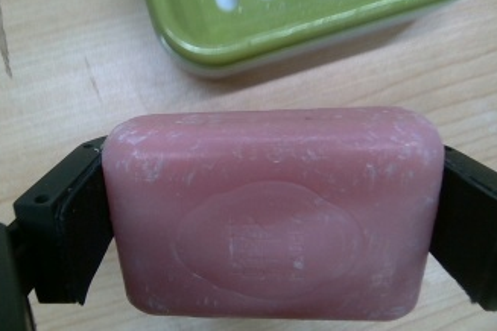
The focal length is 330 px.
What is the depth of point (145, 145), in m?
0.075
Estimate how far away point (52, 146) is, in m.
0.150
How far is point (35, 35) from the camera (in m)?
0.147
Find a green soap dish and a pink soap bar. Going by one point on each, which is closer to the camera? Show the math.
Green soap dish: pixel (239, 15), depth: about 14.0 cm
Pink soap bar: pixel (274, 204), depth: about 7.4 cm
Comparison: 7.4 < 14.0
Closer to the camera: pink soap bar
